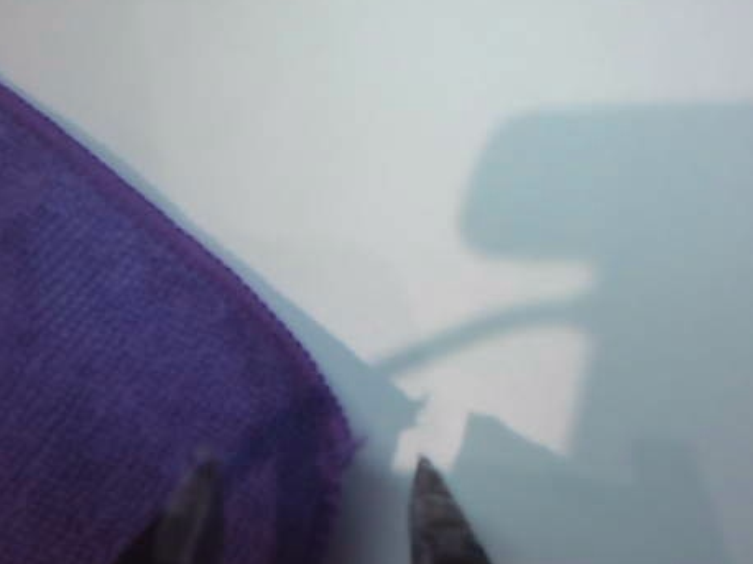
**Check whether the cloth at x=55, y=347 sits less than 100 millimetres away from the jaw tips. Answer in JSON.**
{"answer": true}

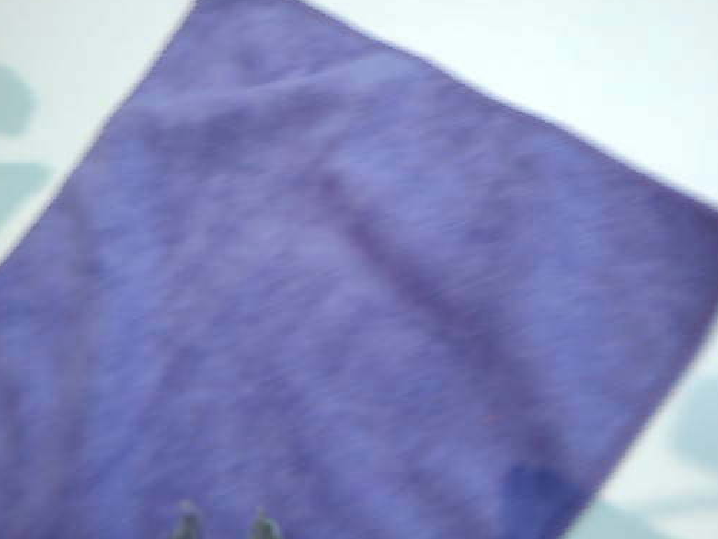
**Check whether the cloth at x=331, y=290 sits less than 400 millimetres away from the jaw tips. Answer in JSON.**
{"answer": true}

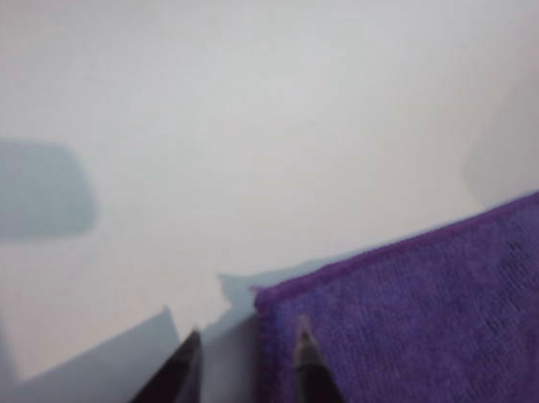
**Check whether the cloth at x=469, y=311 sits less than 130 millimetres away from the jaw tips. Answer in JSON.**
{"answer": true}

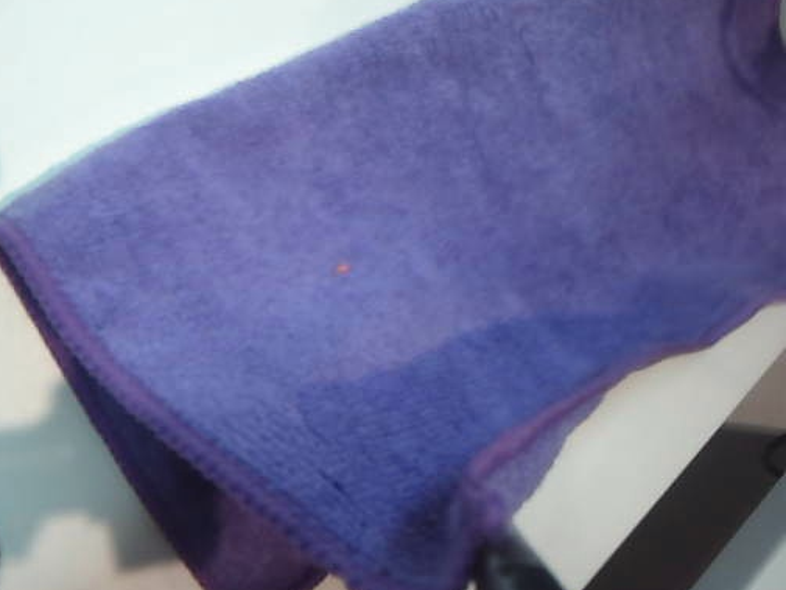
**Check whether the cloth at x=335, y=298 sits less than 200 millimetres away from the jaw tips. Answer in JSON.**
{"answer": true}

